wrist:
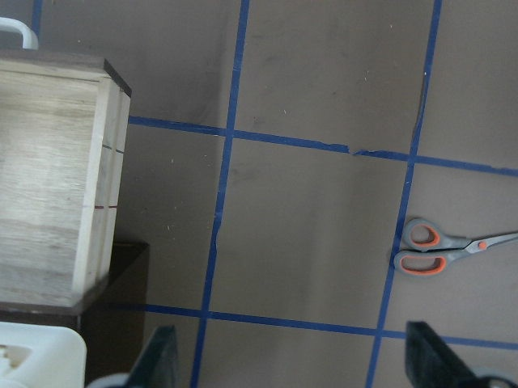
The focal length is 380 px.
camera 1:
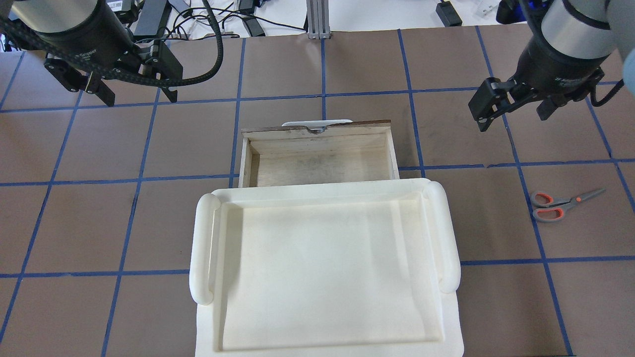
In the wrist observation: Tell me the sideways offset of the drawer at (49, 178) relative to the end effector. 21.1 centimeters left.
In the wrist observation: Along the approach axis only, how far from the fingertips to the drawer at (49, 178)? 19.5 centimeters.
